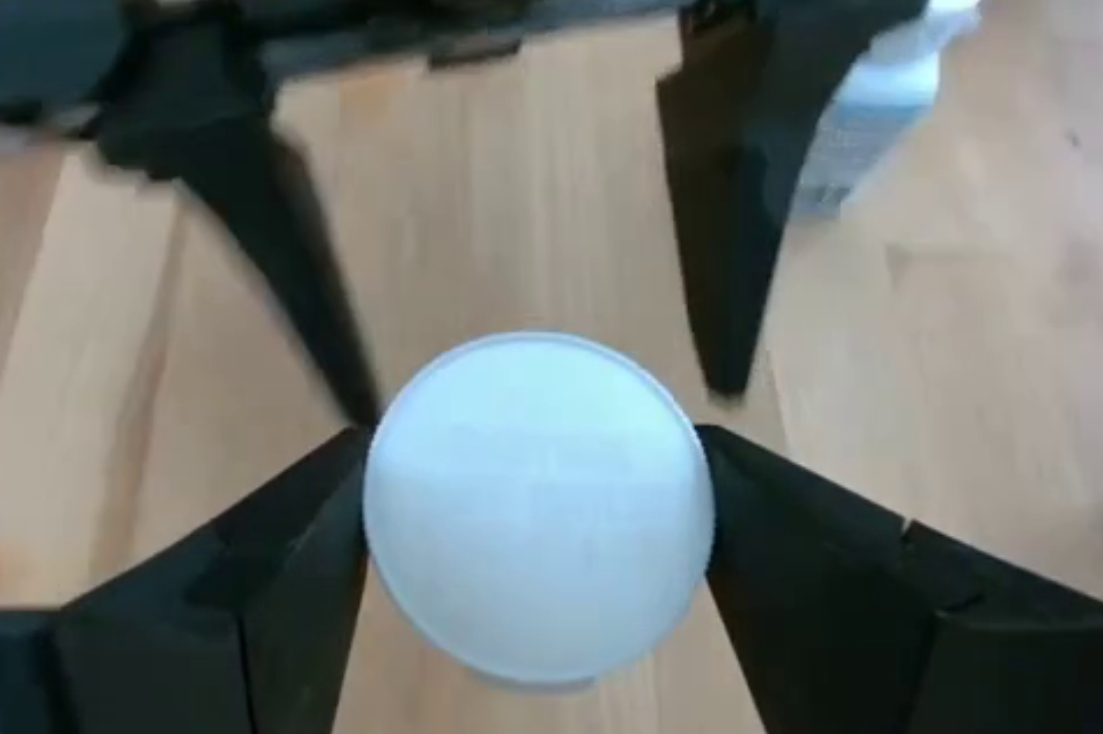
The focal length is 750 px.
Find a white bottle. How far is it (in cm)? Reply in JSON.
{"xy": [881, 103], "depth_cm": 20.8}
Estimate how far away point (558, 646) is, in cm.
9.0
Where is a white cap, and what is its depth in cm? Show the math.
Pixel: (535, 488)
Edges: (539, 333), (539, 686)
Size in pixels = 686 − 333 = 353 px
True size ≈ 4.5 cm
Distance from the camera = focal length × true size / size in pixels = 750 × 4.5 / 353 = 9.6 cm
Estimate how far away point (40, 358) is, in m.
0.23
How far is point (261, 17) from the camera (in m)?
0.13
